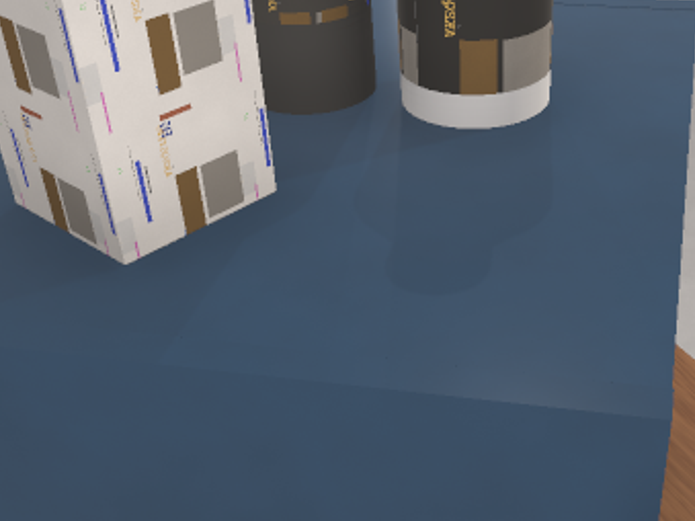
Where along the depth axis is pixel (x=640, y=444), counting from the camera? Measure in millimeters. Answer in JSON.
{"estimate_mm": 309}

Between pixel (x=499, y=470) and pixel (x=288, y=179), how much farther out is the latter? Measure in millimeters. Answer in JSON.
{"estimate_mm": 115}

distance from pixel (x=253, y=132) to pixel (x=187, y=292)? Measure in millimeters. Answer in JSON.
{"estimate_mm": 72}

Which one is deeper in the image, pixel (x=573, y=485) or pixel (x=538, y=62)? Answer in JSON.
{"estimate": "pixel (x=538, y=62)"}

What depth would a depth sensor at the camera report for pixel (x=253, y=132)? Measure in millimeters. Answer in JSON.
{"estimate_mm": 417}

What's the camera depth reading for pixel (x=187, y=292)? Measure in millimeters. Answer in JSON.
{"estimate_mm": 379}

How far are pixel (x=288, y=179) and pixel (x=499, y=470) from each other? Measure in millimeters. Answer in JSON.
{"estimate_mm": 165}

